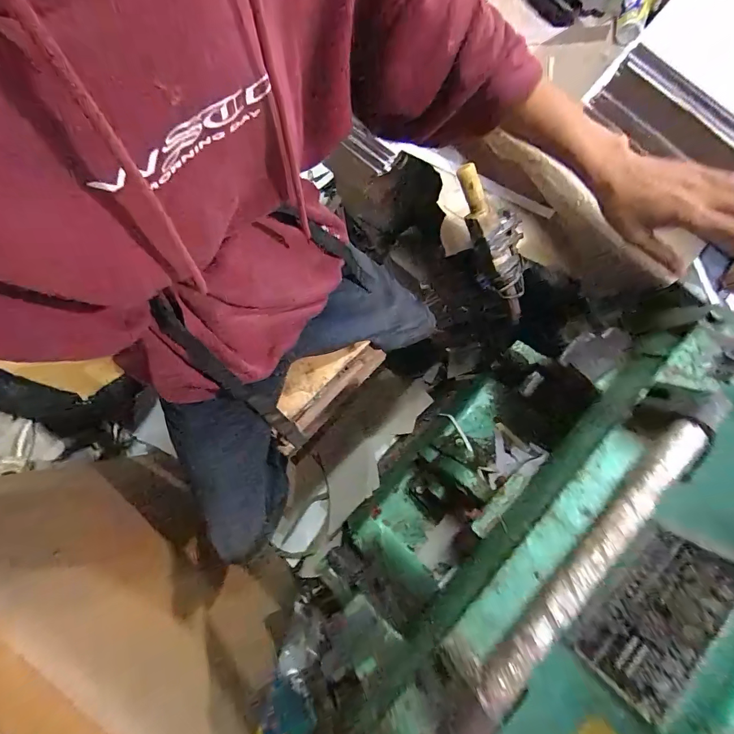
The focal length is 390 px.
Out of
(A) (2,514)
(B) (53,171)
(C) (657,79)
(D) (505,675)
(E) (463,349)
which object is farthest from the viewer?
(E) (463,349)

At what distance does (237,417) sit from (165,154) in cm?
40.5

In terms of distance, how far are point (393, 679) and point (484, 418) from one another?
0.553m

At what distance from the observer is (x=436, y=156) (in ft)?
2.617

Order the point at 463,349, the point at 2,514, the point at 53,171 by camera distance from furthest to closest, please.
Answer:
1. the point at 463,349
2. the point at 2,514
3. the point at 53,171

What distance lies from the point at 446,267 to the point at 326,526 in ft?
2.960

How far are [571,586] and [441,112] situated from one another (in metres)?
0.499

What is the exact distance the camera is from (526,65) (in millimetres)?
392

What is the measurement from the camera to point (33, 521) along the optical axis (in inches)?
34.14

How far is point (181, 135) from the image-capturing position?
22.1cm

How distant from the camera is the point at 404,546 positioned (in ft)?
2.819

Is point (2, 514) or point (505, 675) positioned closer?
point (505, 675)

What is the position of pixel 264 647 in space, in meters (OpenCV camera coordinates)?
(-0.215, 0.588, 0.813)

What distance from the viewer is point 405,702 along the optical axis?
16.87 inches

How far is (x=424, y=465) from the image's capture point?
32.92 inches

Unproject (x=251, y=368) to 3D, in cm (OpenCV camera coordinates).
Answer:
(-14.3, 0.2, 48.0)

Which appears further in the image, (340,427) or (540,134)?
(340,427)

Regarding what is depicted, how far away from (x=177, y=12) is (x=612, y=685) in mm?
620

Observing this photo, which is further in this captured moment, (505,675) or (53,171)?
(505,675)

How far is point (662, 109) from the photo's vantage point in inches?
23.02

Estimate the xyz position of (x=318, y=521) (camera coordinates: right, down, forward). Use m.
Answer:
(-0.152, 0.479, 1.205)

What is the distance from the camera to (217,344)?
1.467 ft

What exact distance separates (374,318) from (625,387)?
40.8 centimetres
